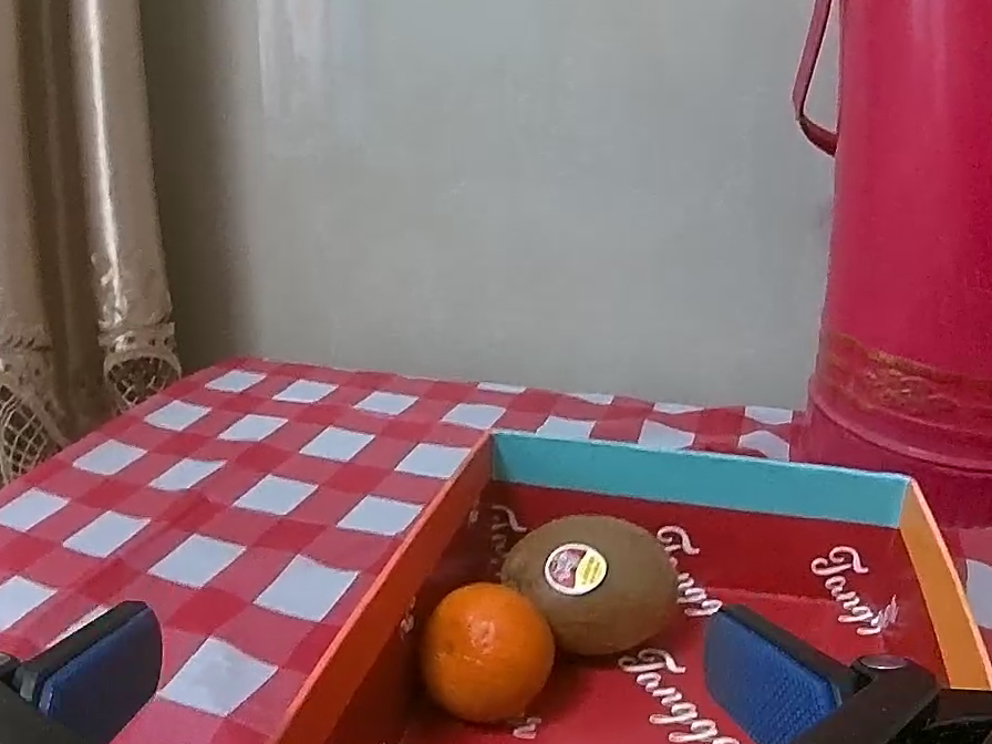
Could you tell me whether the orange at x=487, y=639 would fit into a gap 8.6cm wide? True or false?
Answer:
True
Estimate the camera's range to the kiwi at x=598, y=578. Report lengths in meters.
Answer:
Around 0.26m
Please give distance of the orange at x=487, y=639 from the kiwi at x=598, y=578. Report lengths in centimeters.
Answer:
Around 4cm
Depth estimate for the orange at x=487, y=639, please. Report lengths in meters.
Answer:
Around 0.24m
